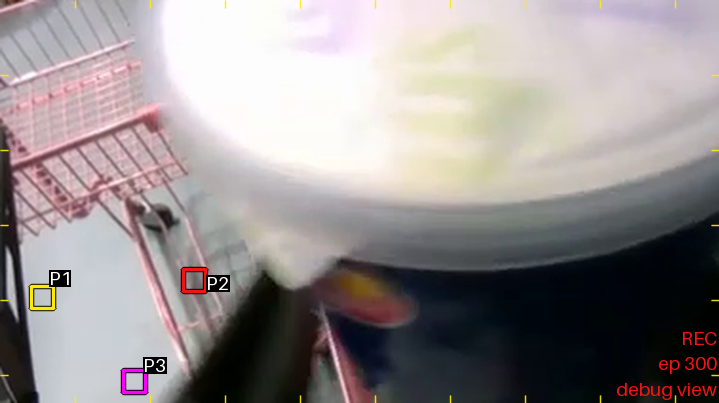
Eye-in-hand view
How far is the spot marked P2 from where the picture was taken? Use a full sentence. In camera coordinates, the spot marked P2 has a depth of 1.35 m.
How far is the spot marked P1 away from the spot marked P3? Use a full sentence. In the real scene, the spot marked P1 and the spot marked P3 are separated by 0.33 m, point to point.
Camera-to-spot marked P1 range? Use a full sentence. Looking through the camera, the spot marked P1 is about 1.41 m away.
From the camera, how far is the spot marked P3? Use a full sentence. From where the picture was taken, the spot marked P3 is about 1.23 m away.
